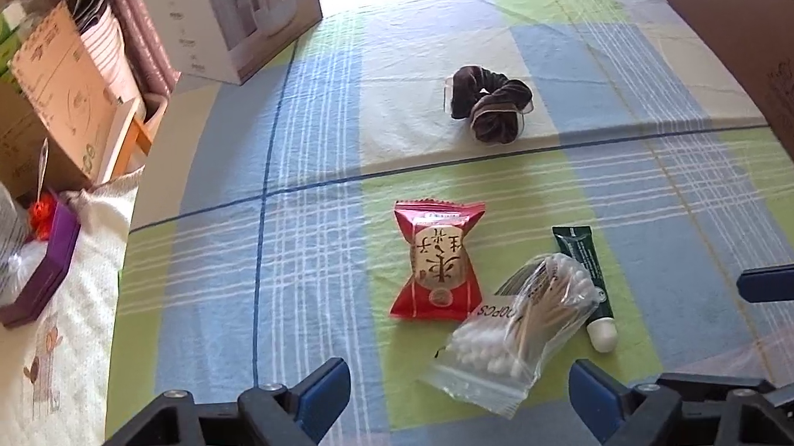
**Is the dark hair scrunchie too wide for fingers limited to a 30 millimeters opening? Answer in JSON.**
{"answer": true}

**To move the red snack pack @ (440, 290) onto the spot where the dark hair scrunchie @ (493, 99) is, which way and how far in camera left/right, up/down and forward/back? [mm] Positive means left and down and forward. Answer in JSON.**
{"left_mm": -31, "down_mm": -117, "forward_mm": 42}

